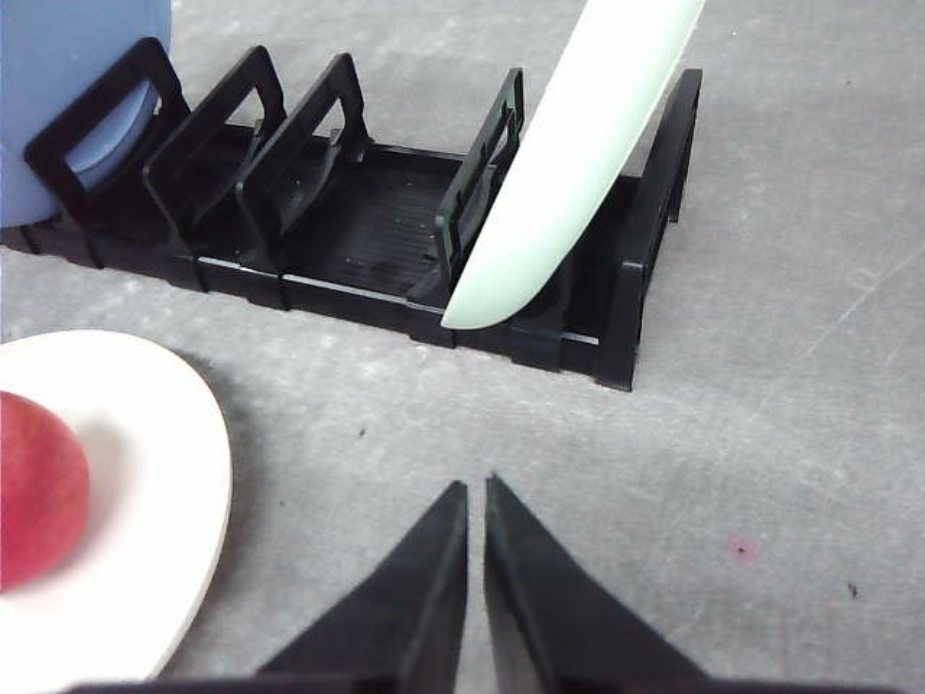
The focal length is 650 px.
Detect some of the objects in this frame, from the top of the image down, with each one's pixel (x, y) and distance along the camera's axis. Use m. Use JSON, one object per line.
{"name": "white plate", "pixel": [619, 58], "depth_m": 0.158}
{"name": "black dish rack", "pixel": [236, 193], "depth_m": 0.279}
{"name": "white plate", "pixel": [152, 434], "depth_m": 0.302}
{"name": "red apple", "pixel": [44, 467], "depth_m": 0.239}

